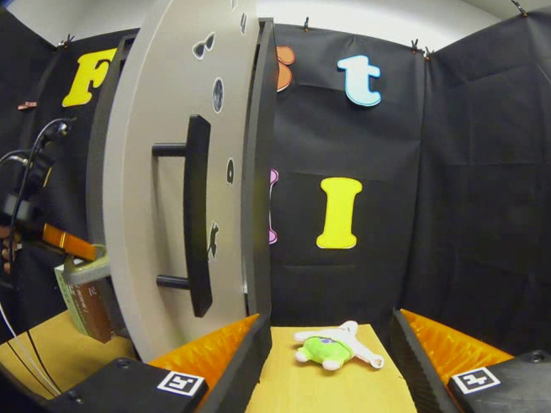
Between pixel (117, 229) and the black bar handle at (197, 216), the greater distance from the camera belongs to the black bar handle at (197, 216).
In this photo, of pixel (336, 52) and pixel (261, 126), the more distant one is pixel (336, 52).
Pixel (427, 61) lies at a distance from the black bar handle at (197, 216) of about 121 centimeters.
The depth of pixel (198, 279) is 16 centimeters.
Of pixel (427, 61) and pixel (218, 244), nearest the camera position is pixel (218, 244).
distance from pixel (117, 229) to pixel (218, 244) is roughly 19 centimeters
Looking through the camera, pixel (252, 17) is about 35 centimeters away.
